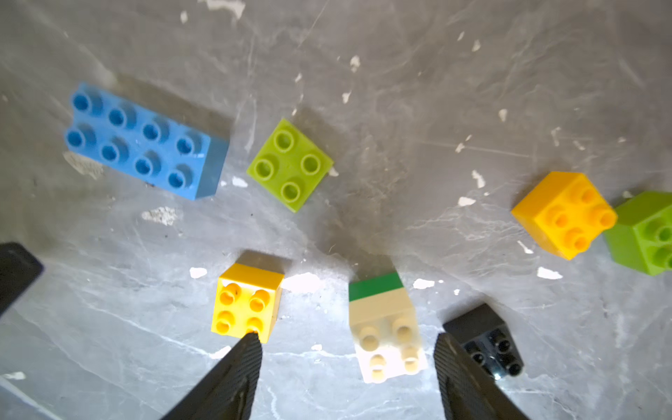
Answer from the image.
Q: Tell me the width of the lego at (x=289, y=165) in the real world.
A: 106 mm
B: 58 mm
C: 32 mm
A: C
